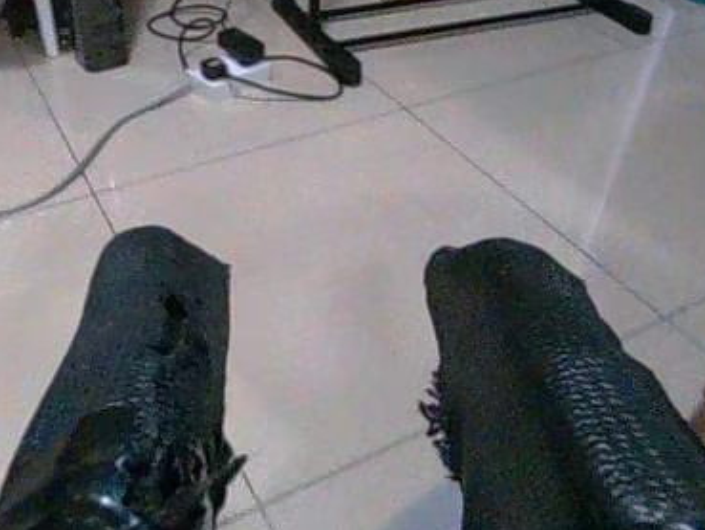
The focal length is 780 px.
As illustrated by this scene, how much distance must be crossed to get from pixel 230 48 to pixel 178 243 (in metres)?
1.325

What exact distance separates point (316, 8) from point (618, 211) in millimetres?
683

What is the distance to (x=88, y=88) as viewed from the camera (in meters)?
1.331

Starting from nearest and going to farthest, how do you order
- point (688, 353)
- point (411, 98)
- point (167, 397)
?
1. point (167, 397)
2. point (688, 353)
3. point (411, 98)

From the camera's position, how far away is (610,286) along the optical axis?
3.423 ft

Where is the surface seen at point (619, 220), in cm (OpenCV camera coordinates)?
(37.5, -6.5, 114.5)

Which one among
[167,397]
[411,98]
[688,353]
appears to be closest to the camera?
[167,397]

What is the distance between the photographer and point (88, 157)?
3.860ft

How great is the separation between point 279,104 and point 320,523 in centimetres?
76.0

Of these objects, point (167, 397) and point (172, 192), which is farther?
point (172, 192)

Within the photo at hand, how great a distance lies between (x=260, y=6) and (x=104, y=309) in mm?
1645

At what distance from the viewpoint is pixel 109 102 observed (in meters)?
1.301

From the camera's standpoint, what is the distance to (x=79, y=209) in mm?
1085

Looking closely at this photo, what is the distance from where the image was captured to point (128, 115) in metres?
1.273

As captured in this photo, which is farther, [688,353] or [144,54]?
[144,54]

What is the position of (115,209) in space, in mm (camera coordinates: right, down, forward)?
(-341, -79, 1090)

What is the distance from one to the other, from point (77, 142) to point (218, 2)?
572 millimetres

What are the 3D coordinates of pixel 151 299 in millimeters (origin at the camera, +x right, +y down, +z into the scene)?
(-20, 3, 75)

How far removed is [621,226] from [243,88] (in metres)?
0.661

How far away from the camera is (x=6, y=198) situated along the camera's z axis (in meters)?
1.094

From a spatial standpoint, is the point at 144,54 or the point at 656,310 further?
the point at 144,54

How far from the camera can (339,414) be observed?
0.872 metres

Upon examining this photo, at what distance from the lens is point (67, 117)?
1.258 m
